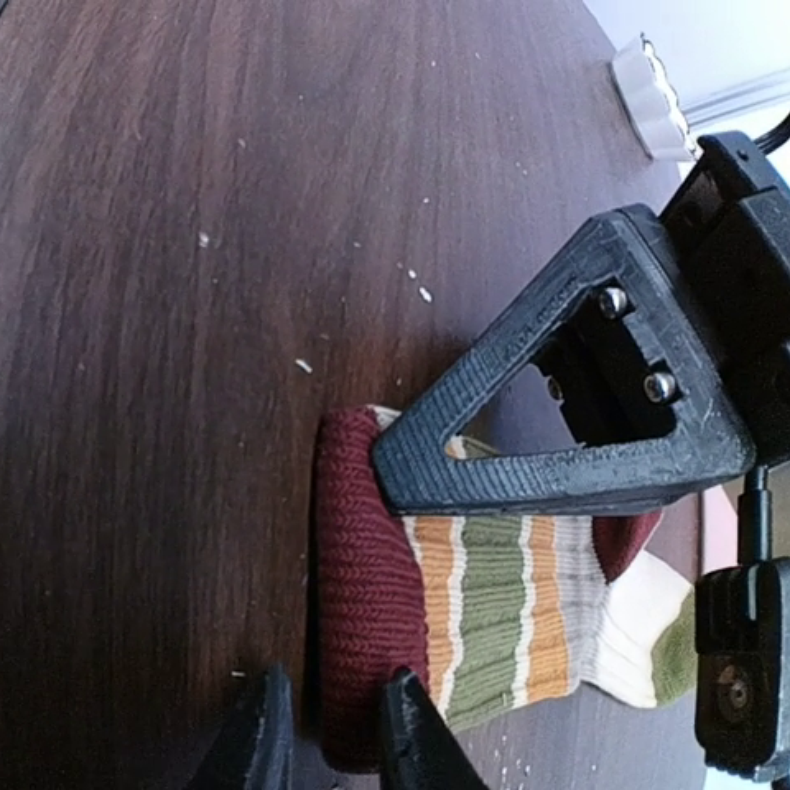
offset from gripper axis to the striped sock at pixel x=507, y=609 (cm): 5.0 right, 3.0 down
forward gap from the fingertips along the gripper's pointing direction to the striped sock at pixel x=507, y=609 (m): 0.047
